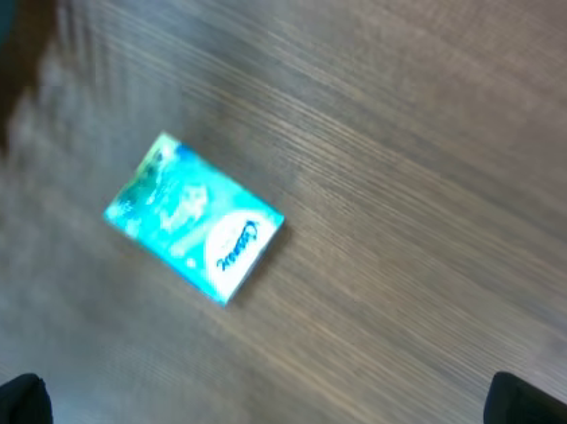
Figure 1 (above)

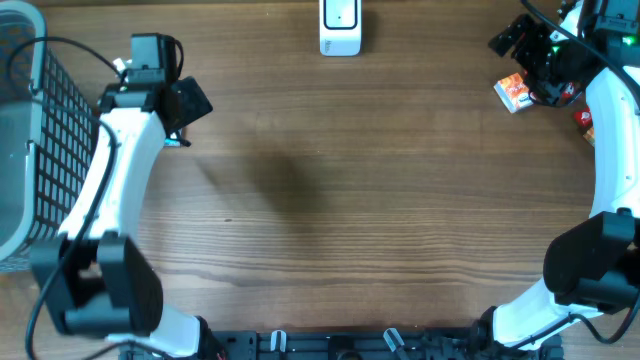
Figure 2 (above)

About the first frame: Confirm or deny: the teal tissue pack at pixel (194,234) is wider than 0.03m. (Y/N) Y
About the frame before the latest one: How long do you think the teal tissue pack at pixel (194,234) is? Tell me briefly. Maybe 0.072m.
